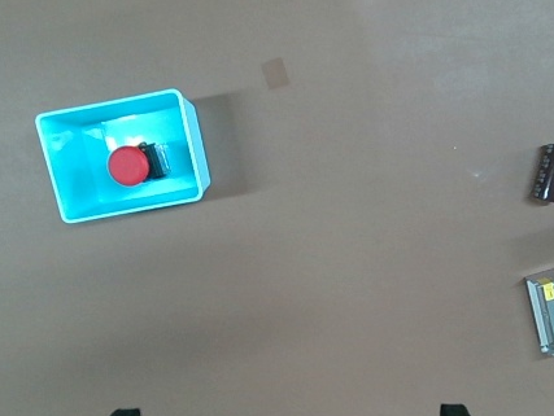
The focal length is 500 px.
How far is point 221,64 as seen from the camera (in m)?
0.55

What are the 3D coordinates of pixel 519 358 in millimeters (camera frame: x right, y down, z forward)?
(288, 179, 565)

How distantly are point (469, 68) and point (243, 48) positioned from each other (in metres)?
0.24

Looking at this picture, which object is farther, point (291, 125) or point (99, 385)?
point (99, 385)

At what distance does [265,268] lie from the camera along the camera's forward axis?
578 millimetres

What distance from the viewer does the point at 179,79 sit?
1.831 ft

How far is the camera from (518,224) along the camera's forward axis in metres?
0.54

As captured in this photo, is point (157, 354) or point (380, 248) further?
point (157, 354)

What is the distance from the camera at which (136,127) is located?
1.867 feet

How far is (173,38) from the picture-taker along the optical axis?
553 millimetres

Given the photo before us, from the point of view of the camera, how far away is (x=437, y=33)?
20.65 inches

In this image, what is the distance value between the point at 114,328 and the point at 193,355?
3.85 inches

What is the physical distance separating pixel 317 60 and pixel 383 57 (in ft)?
0.23

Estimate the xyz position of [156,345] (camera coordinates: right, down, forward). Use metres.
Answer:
(-0.142, 0.163, 0.604)

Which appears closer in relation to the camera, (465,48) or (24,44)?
(465,48)

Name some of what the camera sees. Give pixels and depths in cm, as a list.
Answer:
- red button (129, 165): 49.6 cm
- cyan bin (65, 189): 52.6 cm

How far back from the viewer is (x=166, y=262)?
1.930 feet

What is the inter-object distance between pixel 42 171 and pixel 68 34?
152 mm
